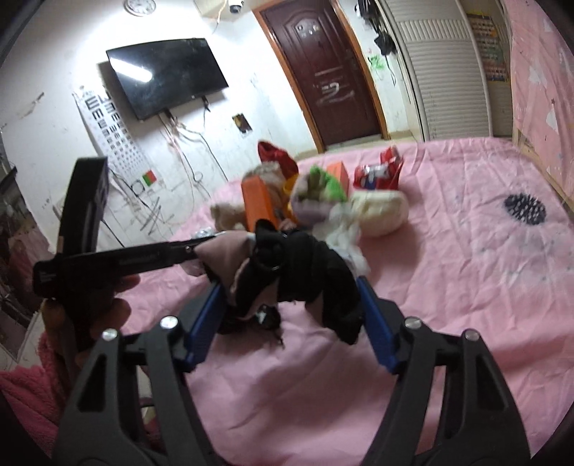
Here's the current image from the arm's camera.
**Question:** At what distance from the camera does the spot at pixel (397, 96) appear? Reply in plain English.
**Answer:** Judging by eye, the spot at pixel (397, 96) is 1896 millimetres from the camera.

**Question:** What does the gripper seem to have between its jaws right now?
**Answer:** A dark, crumpled bundle

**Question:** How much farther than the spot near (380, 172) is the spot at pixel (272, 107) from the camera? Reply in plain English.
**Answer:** The additional distance from the camera to the spot at pixel (272, 107), beyond the spot near (380, 172), is 2137 millimetres.

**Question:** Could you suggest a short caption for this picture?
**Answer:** Gripper over a cluttered pink-covered table

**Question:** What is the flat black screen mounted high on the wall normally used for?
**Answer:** It is normally used for watching videos or showing information.

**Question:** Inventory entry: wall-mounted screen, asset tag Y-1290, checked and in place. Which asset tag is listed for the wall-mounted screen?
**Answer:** The wall-mounted screen is listed under asset tag Y-1290.

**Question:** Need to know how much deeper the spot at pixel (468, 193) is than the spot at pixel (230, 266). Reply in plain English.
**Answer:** Measured from the camera, the spot at pixel (468, 193) sits behind the spot at pixel (230, 266) by 64 millimetres.

